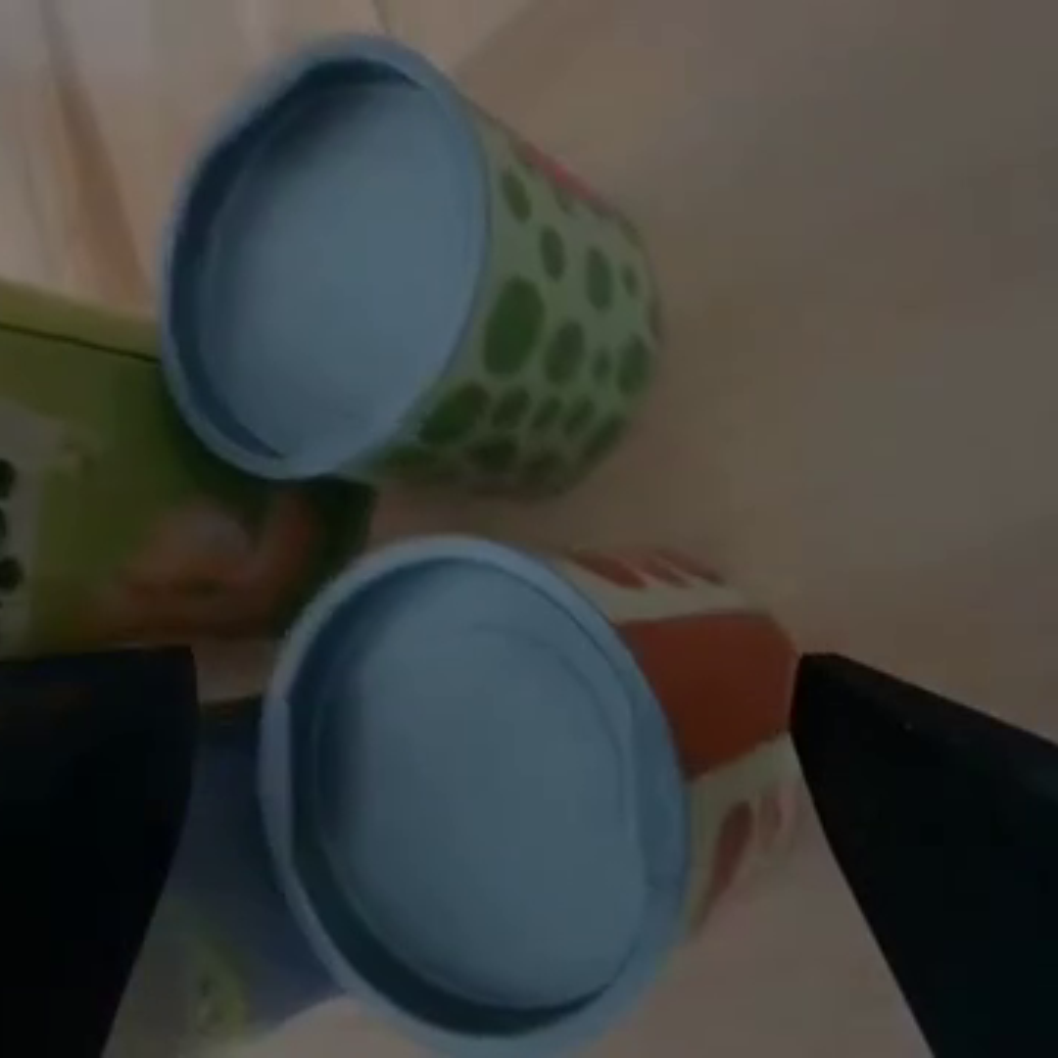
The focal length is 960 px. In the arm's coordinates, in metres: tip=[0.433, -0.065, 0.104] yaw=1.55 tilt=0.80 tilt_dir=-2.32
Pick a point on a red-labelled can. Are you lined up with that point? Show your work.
Red-labelled can: at (471, 783)
Spot straight below the gripper: (569, 703)
Offset right in the picture ≈ -0.015 m
Offset up in the picture ≈ -0.010 m
Picture right, in the arm's axes = (cos(yaw), sin(yaw)) = (cos(1.55), sin(1.55)) = (0.021, 1.000)
Picture up, in the arm's axes = (-sin(yaw), cos(yaw)) = (-1.000, 0.021)
Move = offset right * picture right + offset up * picture up = -0.015 * (0.021, 1.000) + (-0.010) * (-1.000, 0.021) = (0.010, -0.015) m
Target = tip + move = (0.433, -0.065) + (0.010, -0.015) = (0.443, -0.080) m
Length of the move = sqrt(0.010^2 + (-0.015)^2) = 0.018 m
Lined up (within 0.02 m)? 0.018 < 0.02, so yes
